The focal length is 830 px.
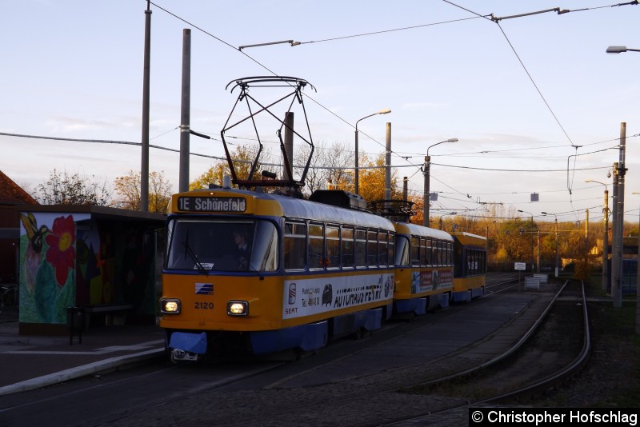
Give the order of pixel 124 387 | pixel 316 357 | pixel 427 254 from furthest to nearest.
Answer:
pixel 427 254, pixel 316 357, pixel 124 387

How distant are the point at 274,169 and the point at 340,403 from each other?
52.8 metres

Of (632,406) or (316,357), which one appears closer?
(632,406)

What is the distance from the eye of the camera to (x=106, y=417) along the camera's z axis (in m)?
9.84

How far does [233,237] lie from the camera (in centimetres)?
1402

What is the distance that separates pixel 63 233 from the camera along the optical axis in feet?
58.9

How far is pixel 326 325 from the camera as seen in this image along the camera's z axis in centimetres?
1692

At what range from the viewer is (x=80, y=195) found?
4506 centimetres

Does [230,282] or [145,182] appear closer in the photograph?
[230,282]

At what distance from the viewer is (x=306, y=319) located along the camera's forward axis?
1562 centimetres

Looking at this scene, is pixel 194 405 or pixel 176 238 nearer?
pixel 194 405

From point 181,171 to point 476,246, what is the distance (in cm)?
2488

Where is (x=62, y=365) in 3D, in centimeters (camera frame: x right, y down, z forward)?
(-419, 248, 1350)

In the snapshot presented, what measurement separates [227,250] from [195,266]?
1.96 ft

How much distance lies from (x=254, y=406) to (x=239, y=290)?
3339 millimetres

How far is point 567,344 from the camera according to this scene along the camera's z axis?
2048 cm

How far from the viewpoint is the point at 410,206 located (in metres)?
28.6

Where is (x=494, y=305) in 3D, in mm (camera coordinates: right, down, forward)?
(7656, 4066, 36562)

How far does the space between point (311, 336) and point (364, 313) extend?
4.46 m

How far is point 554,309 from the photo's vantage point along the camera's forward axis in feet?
114

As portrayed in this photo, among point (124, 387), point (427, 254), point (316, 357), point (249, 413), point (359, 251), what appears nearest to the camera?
point (249, 413)

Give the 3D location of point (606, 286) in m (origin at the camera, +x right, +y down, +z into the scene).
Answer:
(19.36, 4.96, 56.25)

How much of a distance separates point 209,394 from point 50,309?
7751 mm
